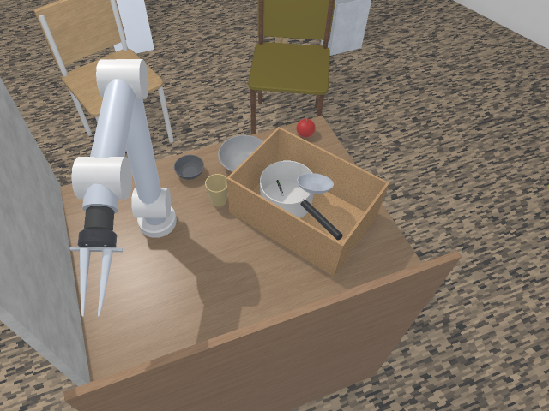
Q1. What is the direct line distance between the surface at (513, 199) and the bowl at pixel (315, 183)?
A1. 1.76 m

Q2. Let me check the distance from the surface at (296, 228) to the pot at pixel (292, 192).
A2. 0.25 m

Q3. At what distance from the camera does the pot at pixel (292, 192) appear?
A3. 1.47 m

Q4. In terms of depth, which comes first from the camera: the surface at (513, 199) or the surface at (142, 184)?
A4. the surface at (142, 184)

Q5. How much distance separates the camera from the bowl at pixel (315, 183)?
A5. 1.38 m

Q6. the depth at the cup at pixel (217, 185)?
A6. 1.43 m

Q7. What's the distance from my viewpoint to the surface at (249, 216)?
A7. 1.36 m

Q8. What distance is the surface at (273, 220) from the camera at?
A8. 1.29 m

